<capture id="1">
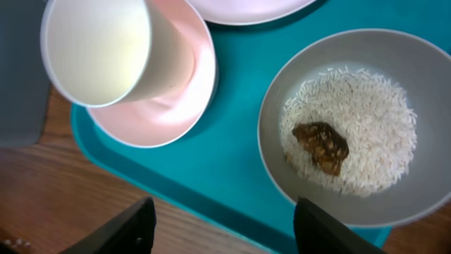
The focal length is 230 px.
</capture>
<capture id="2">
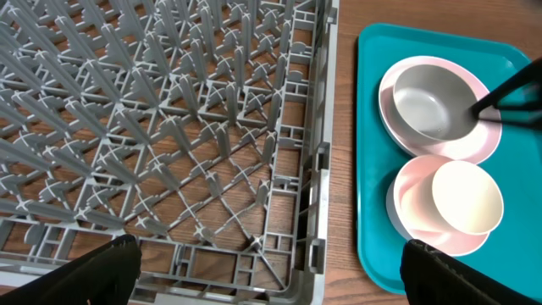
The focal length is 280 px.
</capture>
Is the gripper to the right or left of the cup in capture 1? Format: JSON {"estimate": "right"}
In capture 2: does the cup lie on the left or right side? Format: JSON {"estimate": "right"}
